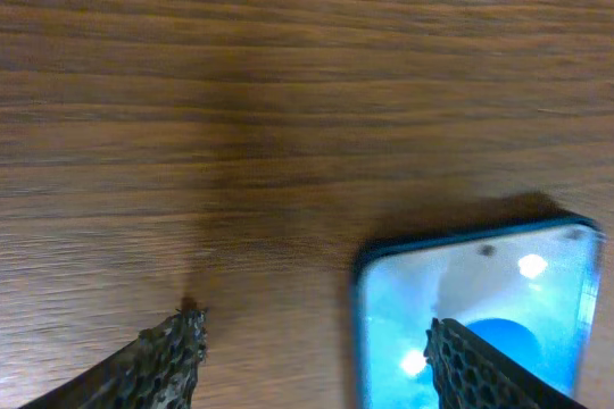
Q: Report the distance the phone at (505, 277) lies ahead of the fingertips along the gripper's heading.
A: 1.5 cm
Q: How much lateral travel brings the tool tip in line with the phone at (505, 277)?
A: 5.4 cm right
